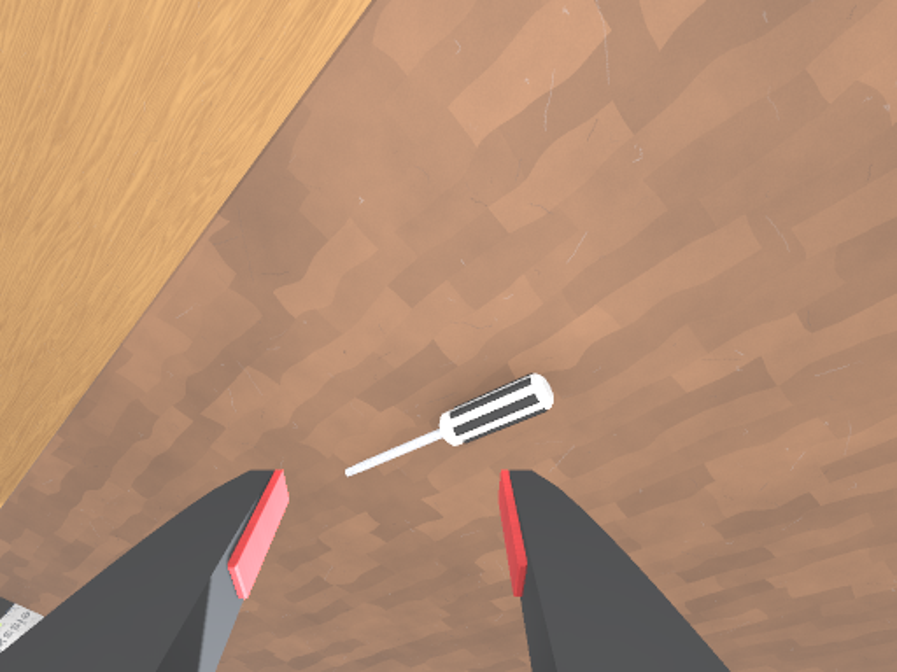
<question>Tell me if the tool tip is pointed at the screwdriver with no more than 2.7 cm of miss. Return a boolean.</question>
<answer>false</answer>
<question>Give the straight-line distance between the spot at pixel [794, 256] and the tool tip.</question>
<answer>19.7 cm</answer>
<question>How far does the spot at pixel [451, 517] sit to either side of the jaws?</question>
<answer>right: 2.0 cm</answer>
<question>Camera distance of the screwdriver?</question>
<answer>22.1 cm</answer>
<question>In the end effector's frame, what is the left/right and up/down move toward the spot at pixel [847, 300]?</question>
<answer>right: 20.2 cm, up: 2.4 cm</answer>
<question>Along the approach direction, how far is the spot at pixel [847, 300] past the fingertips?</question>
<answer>8.5 cm</answer>
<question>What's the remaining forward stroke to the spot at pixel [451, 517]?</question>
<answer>12.4 cm</answer>
